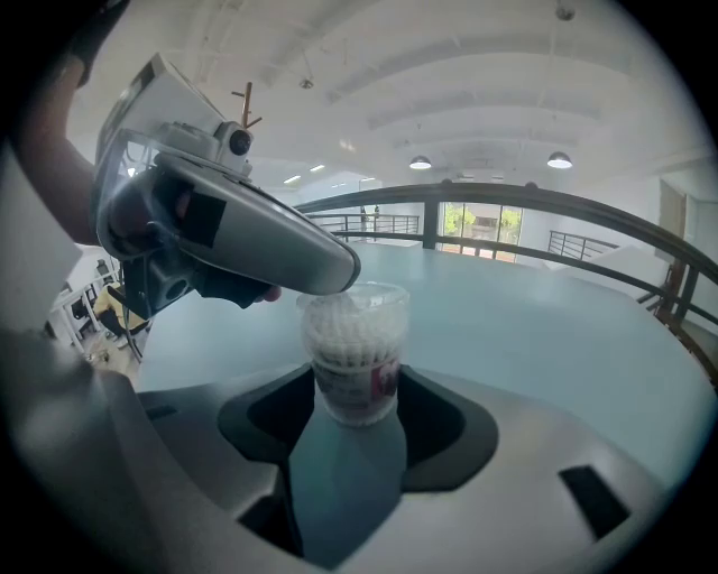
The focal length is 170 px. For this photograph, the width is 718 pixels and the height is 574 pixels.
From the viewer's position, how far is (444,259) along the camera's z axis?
0.524 metres

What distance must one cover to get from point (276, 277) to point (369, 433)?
0.393 ft

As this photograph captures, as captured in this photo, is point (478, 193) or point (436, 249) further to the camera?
point (436, 249)

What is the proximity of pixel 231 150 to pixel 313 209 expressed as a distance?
1.229 m

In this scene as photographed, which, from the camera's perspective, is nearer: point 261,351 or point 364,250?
point 261,351

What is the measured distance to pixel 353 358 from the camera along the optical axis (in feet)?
0.225

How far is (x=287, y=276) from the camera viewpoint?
62 millimetres

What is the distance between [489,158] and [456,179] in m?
1.330

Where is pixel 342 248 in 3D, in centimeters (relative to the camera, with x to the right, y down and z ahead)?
(-0.8, -1.6, 7.3)

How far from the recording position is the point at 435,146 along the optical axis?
3.743 metres

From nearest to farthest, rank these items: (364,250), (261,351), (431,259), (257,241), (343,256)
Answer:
(257,241), (343,256), (261,351), (431,259), (364,250)

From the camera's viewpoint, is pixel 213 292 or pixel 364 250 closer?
pixel 213 292

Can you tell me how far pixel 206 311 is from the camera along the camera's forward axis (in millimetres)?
245

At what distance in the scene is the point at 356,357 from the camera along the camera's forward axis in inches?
2.70

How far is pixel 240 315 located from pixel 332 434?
0.232m

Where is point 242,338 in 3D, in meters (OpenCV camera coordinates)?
(-0.152, 0.070, 0.189)

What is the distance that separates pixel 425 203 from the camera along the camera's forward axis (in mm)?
682

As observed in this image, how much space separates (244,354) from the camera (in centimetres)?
16.3

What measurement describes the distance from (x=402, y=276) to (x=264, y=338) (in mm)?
301

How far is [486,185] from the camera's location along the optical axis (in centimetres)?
50.0

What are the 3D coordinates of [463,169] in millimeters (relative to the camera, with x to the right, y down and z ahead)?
(3353, -3692, 4354)

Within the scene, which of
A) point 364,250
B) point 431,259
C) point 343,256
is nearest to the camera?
point 343,256
